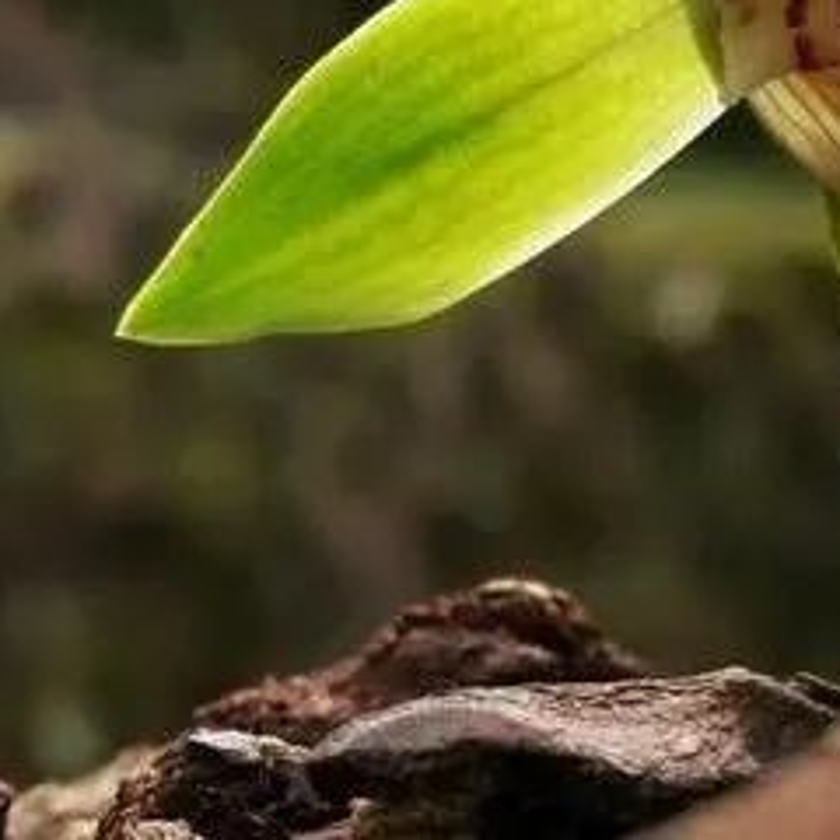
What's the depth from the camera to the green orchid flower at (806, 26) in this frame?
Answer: 0.139 m
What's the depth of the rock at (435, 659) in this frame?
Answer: 0.170 m
